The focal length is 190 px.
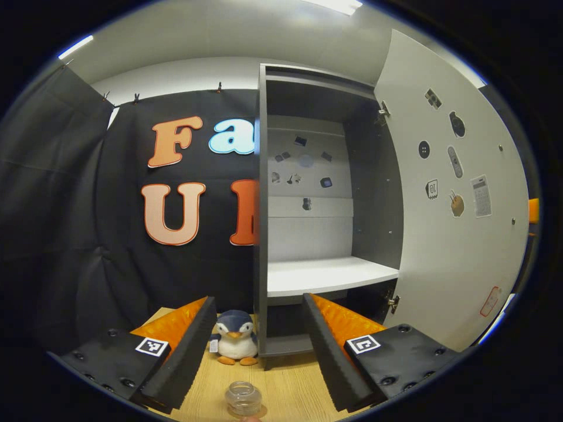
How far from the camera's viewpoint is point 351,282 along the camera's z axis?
0.36 meters

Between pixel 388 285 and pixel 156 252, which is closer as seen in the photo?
pixel 388 285

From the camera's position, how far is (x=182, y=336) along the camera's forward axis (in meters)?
0.07

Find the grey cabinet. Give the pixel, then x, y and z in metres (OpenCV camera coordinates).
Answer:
(260, 234), at (-0.038, 0.051, 0.347)

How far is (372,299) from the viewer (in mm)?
486

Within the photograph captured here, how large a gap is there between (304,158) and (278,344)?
706 mm

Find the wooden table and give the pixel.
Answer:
(287,387)

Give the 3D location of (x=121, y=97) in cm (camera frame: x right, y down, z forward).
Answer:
(-112.8, -98.8, 72.7)

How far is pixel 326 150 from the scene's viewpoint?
0.72m

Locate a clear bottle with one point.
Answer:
[243, 398]

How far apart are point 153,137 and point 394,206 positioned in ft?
3.77

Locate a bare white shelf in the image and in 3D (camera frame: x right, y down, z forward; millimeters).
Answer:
(328,275), at (120, 178, 430)

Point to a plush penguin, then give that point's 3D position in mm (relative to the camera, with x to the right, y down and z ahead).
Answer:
(233,343), at (-119, 432, 397)

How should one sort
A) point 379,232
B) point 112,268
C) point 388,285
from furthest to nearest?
point 112,268 > point 379,232 > point 388,285

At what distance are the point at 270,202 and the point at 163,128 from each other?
0.80 metres

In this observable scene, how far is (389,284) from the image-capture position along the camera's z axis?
1.381 feet

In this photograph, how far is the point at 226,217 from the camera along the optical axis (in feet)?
2.55

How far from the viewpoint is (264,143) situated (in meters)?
0.36

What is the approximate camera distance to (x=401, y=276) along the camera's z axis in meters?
0.38

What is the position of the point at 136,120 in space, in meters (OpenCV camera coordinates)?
(-0.856, -0.647, 0.755)

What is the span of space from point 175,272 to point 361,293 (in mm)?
778

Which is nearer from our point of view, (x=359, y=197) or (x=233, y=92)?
(x=359, y=197)
